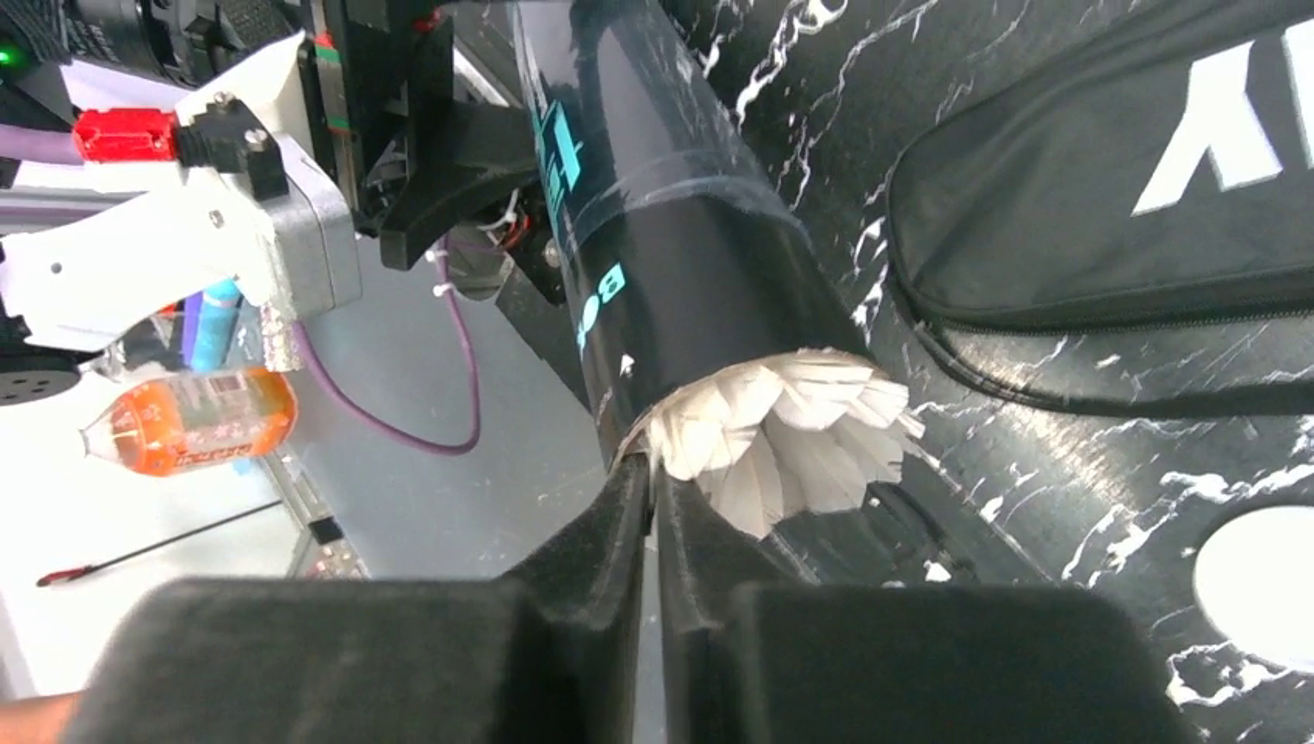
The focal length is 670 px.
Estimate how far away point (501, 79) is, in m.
0.46
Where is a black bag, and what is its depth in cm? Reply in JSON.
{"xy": [1102, 202], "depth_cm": 26.9}
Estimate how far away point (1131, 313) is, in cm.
27.1
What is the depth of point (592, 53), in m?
0.21
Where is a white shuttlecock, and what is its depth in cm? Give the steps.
Location: (791, 430)
Opposite edges: (673, 476), (906, 401)
Size in pixels = sqrt((906 - 673)^2 + (476 - 401)^2) = 245 px
Actual size: about 5.1 cm
Distance from the camera = focal length * actual size / size in pixels = 670 * 5.1 / 245 = 13.9 cm
